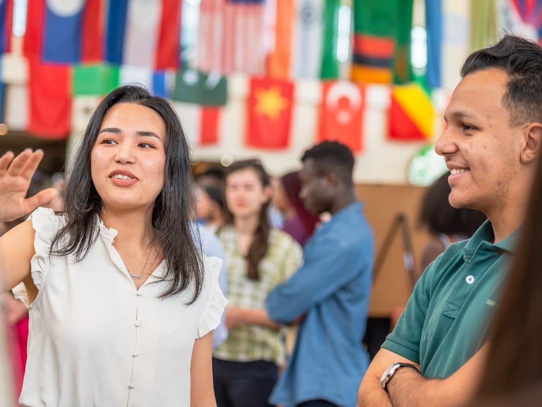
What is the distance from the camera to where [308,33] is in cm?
930

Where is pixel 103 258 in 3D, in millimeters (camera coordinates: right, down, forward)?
(-419, 136, 1884)

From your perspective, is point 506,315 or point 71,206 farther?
point 71,206

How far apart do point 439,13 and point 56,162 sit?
7222mm

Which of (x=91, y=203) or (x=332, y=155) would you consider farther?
(x=332, y=155)

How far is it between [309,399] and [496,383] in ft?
8.43

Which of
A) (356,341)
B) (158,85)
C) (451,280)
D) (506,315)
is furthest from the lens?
(158,85)

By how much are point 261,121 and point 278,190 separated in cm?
447

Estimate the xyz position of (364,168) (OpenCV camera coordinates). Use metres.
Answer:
(1.43, -0.55, 11.67)

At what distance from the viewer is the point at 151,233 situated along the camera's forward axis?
6.70ft

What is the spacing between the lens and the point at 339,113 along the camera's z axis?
1110 cm

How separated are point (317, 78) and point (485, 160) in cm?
788

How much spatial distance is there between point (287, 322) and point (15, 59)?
8214 millimetres

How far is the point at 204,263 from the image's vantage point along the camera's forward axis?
205cm

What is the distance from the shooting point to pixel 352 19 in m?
8.76

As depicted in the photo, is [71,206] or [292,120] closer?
[71,206]

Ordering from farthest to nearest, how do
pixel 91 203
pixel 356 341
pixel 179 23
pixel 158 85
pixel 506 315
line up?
pixel 158 85, pixel 179 23, pixel 356 341, pixel 91 203, pixel 506 315

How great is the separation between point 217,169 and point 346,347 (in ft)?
10.5

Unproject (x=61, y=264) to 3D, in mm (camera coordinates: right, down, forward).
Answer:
(-505, 146, 1820)

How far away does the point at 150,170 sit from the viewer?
1.95m

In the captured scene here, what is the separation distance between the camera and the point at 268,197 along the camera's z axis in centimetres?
420

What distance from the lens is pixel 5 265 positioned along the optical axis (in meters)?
1.70

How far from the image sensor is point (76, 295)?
5.84 feet
